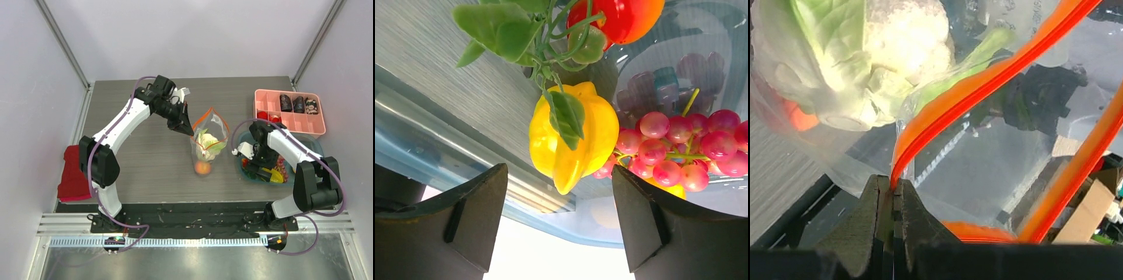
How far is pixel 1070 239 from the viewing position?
4.399 feet

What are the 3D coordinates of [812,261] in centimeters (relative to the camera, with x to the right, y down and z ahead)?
(-1.1, 1.1, 3.3)

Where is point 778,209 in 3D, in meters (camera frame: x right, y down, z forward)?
(-0.164, 0.073, 0.386)

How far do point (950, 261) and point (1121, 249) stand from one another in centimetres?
1.6

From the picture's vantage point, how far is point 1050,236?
1353 mm

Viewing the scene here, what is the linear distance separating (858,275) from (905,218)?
5.4 cm

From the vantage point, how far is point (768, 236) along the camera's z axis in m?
0.399

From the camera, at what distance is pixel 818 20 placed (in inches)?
6.19

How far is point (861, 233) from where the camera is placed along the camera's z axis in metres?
0.085

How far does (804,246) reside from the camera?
1.425ft

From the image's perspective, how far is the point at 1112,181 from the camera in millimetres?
1456

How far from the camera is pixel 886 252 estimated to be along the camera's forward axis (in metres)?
0.079

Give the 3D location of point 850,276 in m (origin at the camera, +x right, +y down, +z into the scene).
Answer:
(-0.010, 0.015, 0.043)

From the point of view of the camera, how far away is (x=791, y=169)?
377 millimetres
